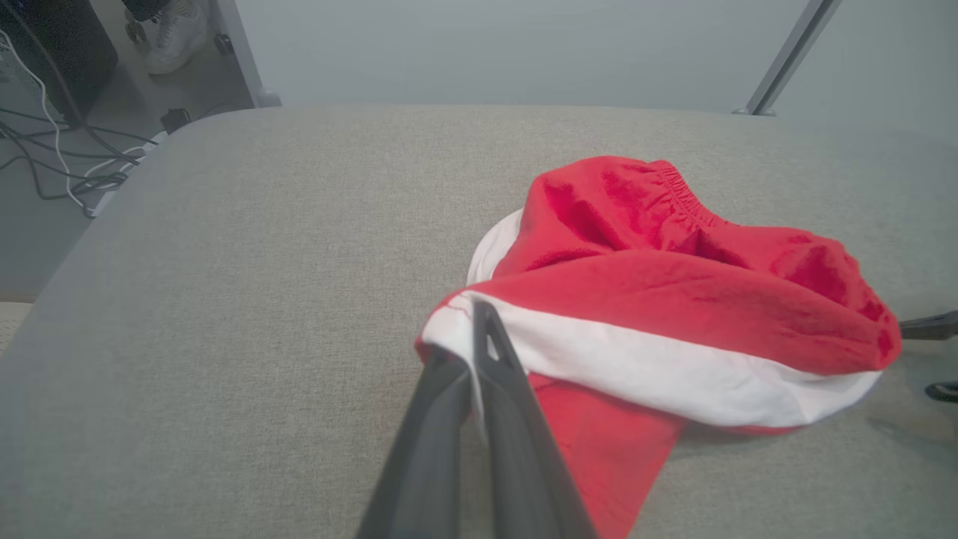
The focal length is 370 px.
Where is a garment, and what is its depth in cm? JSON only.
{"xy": [686, 317], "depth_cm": 16.2}
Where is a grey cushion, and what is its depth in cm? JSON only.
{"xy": [211, 364], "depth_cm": 20.4}
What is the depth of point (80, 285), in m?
0.24
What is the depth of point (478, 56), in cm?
63.3
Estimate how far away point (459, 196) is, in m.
0.30
